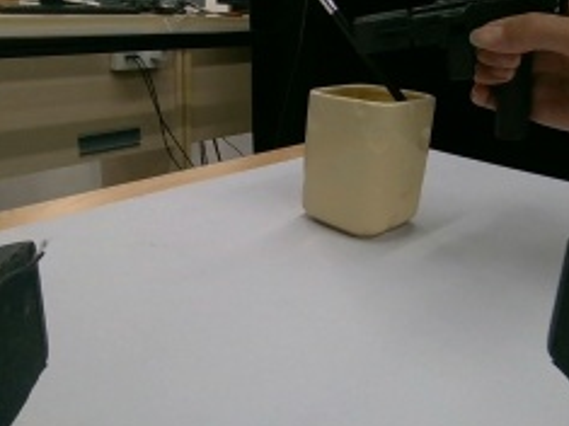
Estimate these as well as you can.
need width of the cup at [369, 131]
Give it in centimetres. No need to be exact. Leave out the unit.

10

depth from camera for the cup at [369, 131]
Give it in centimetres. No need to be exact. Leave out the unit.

39

